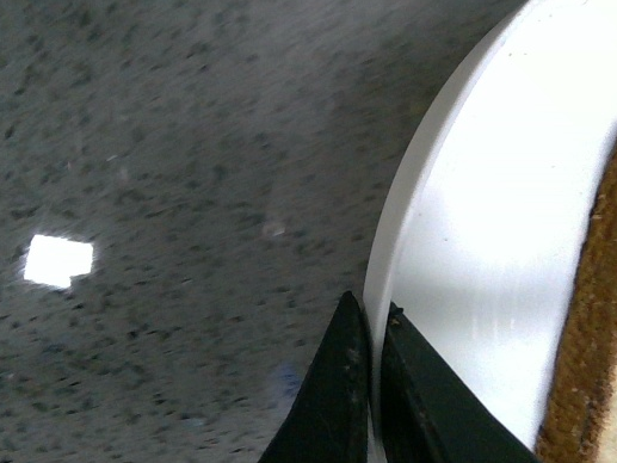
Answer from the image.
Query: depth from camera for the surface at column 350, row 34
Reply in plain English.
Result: Roughly 11.9 centimetres from the viewpoint.
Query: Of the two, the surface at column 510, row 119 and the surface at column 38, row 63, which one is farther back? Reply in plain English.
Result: The farther one is the surface at column 510, row 119.
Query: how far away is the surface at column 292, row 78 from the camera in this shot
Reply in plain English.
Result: Its depth is about 11.5 centimetres.
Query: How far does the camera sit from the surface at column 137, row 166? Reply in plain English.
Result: 10.7 centimetres from the camera.
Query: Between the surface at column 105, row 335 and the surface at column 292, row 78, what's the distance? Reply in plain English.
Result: Looks like 7.5 centimetres.
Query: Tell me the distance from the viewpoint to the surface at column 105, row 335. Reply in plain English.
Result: It's roughly 10.9 centimetres from the lens.
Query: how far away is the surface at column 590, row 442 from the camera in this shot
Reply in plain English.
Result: Maybe 12.8 centimetres.
